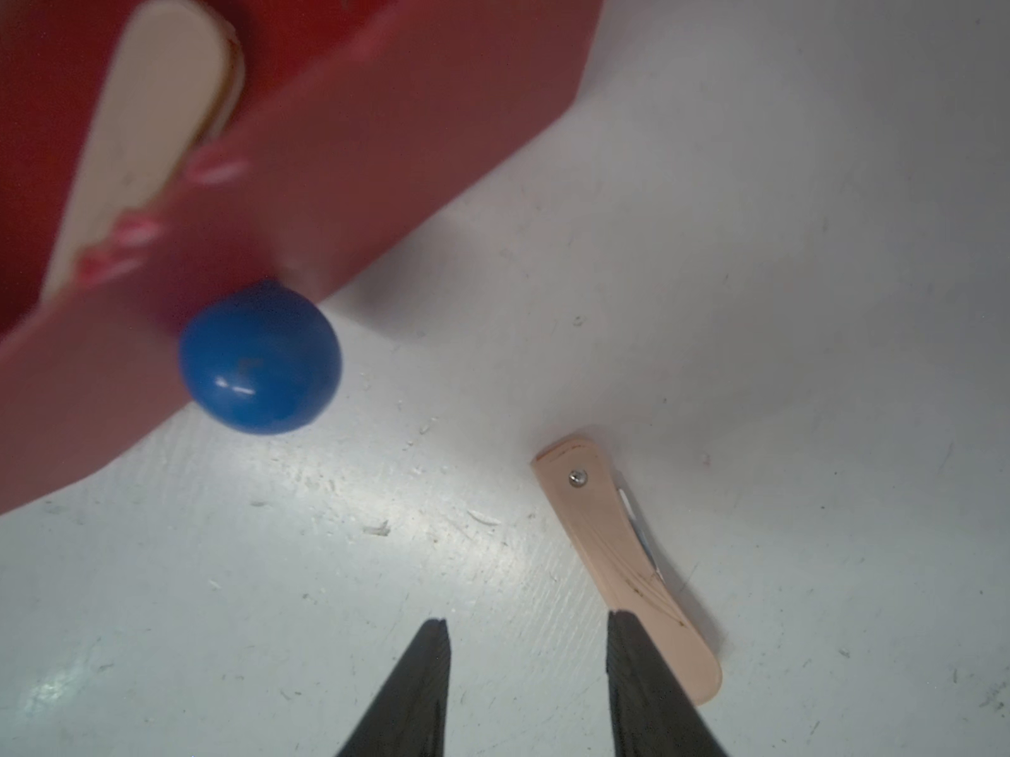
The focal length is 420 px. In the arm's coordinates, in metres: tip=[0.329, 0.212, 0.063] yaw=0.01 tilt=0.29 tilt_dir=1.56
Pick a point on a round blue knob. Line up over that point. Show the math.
Round blue knob: at (262, 361)
Going straight down, the gripper lands at: (499, 520)
Offset right in the picture ≈ -0.048 m
Offset up in the picture ≈ 0.056 m
Picture right, in the arm's axes = (cos(yaw), sin(yaw)) = (cos(0.01), sin(0.01)) = (1.000, 0.010)
Picture up, in the arm's axes = (-sin(yaw), cos(yaw)) = (-0.010, 1.000)
Move = offset right × picture right + offset up × picture up = -0.048 × (1.000, 0.010) + 0.056 × (-0.010, 1.000) = (-0.049, 0.056) m
Target = tip + move = (0.329, 0.212) + (-0.049, 0.056) = (0.280, 0.268) m
Distance to move = √((-0.049)² + 0.056²) = 0.074 m
Lined up before moving (within 0.02 m)? 0.074 ≥ 0.02, so no
